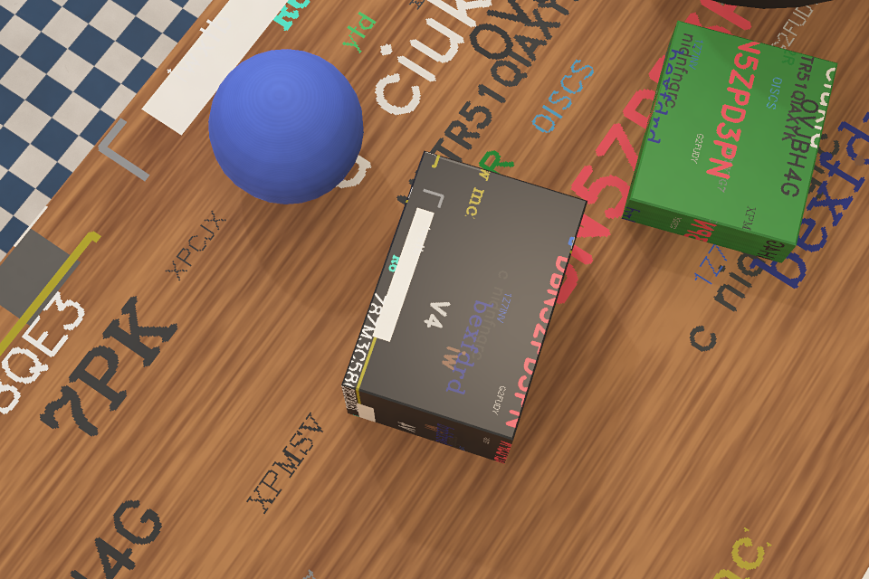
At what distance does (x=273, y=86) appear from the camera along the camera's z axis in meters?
0.568

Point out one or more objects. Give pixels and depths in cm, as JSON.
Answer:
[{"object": "box", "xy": [730, 142], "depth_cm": 60.7}]

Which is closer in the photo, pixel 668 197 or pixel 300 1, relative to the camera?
pixel 668 197

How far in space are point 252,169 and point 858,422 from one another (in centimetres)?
28.2

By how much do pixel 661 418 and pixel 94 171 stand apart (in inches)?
10.89

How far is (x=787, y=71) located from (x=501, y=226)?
159 mm

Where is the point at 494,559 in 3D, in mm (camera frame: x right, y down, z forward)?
(25, 113, 580)

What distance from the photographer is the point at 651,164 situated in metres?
0.604

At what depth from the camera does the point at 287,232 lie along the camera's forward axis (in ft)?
2.034

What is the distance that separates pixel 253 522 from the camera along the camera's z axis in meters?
0.583

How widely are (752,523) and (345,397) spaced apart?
0.181 m

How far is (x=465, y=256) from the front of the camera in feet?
1.832

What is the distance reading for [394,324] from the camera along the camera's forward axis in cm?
55.0

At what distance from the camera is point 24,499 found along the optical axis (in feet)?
1.916

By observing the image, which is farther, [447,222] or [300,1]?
[300,1]

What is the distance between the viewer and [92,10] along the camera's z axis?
52.12 inches

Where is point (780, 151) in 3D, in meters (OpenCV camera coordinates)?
(0.152, -0.061, 0.606)

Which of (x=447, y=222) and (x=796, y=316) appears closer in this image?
(x=447, y=222)
